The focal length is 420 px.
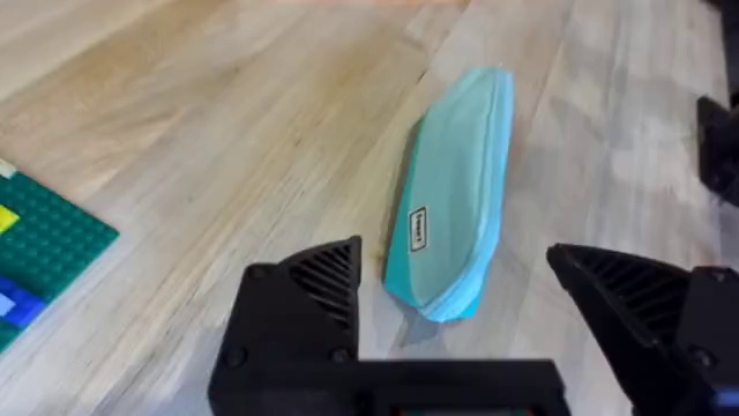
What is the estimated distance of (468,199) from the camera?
28.1cm

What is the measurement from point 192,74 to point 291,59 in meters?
0.09

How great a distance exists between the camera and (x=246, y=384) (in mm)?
96

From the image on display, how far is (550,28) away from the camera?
598 mm

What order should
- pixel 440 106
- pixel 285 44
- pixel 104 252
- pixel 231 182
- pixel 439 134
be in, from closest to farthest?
1. pixel 104 252
2. pixel 231 182
3. pixel 439 134
4. pixel 440 106
5. pixel 285 44

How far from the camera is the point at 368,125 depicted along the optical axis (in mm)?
395

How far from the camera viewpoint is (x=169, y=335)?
10.24 inches

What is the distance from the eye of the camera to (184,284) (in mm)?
276

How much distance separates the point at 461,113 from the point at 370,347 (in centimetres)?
19.3

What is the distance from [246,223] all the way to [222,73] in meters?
0.14

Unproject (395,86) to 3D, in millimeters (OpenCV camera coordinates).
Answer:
(30, -129, 432)

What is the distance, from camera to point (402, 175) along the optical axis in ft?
1.25

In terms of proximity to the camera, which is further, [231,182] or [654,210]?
[654,210]

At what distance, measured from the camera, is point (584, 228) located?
0.43 metres

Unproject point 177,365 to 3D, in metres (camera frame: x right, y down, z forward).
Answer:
(-0.115, 0.093, 0.255)

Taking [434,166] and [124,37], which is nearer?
[434,166]

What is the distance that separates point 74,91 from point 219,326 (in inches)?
8.17

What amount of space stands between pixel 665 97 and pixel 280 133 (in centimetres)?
58.8

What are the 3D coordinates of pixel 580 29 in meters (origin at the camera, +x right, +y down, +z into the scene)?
(0.318, -0.272, 0.627)

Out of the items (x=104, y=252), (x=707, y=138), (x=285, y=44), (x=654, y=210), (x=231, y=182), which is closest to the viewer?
(x=104, y=252)

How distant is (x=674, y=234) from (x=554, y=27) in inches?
12.85

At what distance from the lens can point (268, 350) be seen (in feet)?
0.35

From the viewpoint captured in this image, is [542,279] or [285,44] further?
[285,44]
